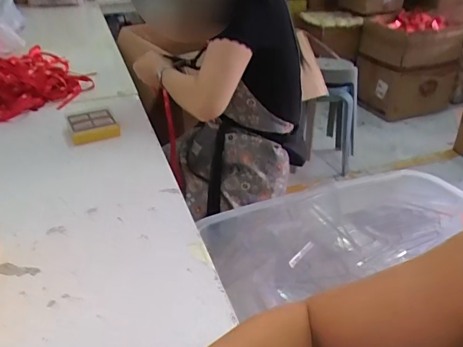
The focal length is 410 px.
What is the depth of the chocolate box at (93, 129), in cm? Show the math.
Edges: (71, 136), (119, 126)
True size ≈ 10.8 cm
Size in the image = √((119 - 71)² + (136 - 126)²) = 49 px
Depth = focal length × true size / size in the image = 410 × 10.8 / 49 = 90.4 cm
